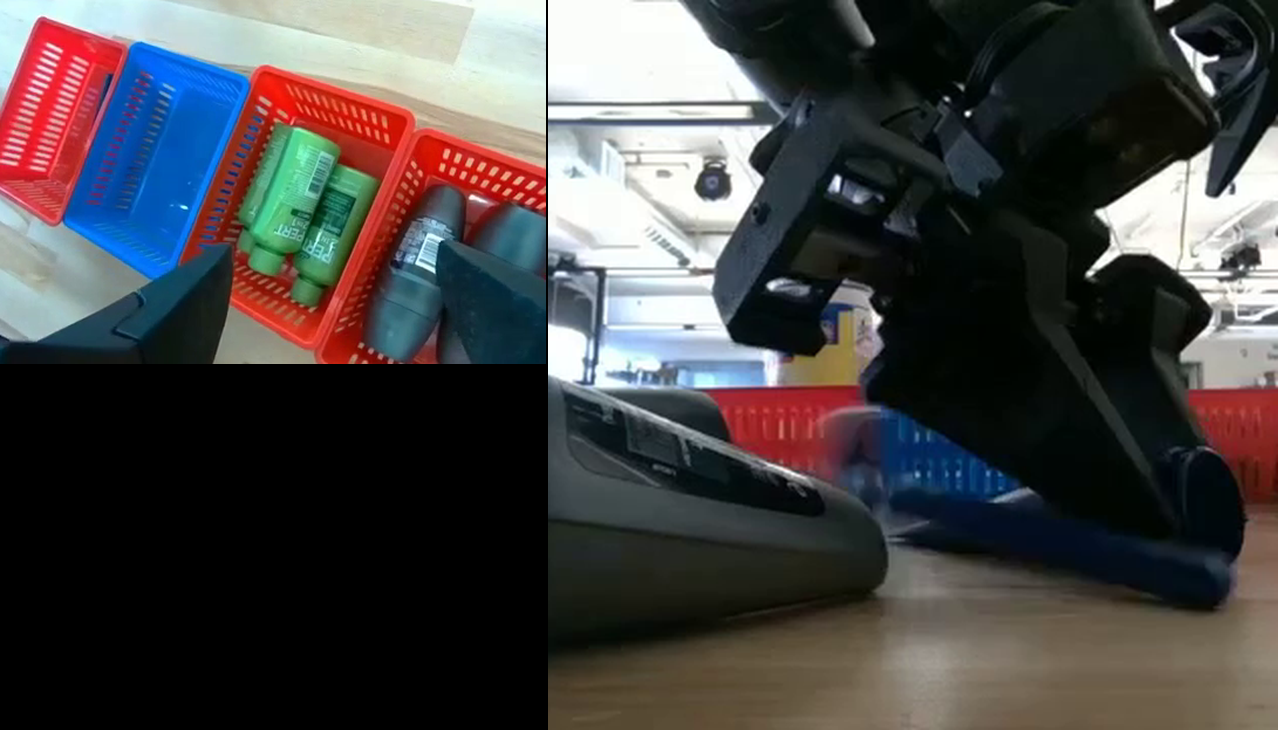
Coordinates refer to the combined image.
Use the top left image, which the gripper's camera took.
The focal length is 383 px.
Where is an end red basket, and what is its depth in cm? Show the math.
Location: (34, 119)
Edges: (15, 203), (84, 30)
Size in pixels = sqrt((84 - 15)^2 + (203 - 30)^2) = 186 px
Physical size ≈ 15.4 cm
Distance from the camera = focal length * physical size / size in pixels = 383 * 15.4 / 186 = 31.7 cm
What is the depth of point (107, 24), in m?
0.380
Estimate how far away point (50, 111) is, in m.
0.359
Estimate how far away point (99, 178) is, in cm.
30.5
